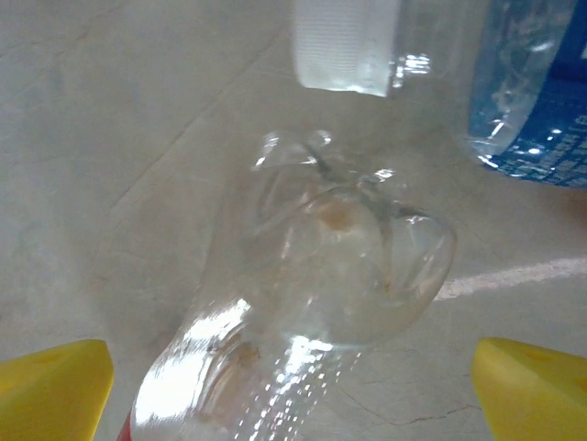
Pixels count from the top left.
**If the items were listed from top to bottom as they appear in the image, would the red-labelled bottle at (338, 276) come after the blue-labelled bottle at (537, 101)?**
yes

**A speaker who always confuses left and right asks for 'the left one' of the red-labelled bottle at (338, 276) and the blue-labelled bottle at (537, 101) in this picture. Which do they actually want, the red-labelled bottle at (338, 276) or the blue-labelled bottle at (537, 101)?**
the blue-labelled bottle

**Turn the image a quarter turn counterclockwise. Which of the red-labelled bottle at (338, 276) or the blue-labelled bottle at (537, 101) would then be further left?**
the blue-labelled bottle

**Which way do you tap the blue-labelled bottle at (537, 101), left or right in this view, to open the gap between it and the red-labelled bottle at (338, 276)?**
right

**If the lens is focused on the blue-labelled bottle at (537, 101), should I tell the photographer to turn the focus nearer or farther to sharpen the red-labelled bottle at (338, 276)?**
farther

